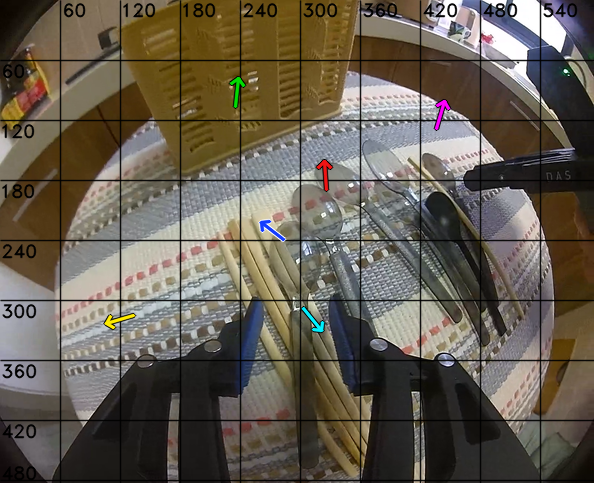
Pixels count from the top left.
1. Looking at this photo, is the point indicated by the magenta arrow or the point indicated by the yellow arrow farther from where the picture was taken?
the point indicated by the magenta arrow
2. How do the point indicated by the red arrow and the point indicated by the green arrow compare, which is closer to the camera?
the point indicated by the green arrow
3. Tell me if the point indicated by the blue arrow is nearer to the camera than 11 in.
yes
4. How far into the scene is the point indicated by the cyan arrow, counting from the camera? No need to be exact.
approx. 5 in
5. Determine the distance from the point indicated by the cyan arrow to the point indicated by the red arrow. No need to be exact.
approx. 5 in
